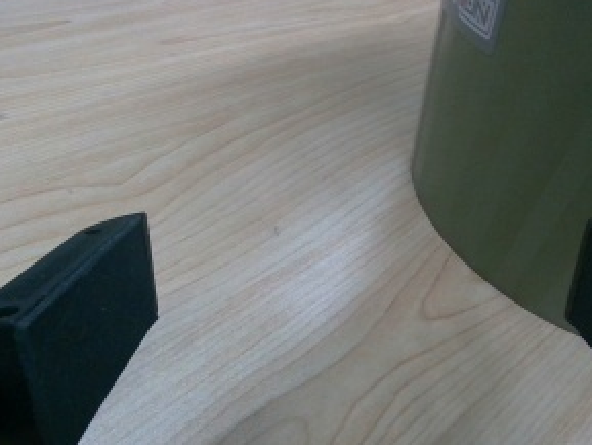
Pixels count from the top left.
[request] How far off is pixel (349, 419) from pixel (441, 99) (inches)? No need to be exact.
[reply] 4 in or so.
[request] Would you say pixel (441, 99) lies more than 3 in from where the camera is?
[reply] Yes.
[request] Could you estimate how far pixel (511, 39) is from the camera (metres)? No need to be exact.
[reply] Its depth is about 0.12 m.
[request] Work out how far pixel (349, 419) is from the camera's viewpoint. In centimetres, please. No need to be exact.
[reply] Looks like 12 cm.
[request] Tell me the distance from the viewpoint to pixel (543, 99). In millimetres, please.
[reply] 114 mm.
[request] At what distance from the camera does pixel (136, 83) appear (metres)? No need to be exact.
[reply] It's about 0.24 m away.
